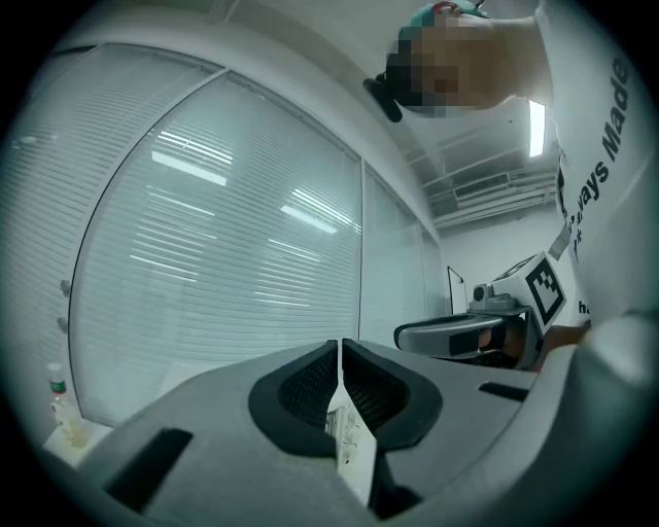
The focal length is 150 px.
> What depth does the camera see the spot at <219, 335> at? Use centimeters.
36.6 centimeters
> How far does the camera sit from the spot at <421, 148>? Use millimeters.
1993 millimeters
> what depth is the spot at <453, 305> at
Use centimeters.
134.7 centimeters
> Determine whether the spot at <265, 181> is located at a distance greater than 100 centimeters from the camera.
no
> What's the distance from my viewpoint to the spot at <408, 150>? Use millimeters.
2058 millimeters
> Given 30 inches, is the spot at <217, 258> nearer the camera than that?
yes
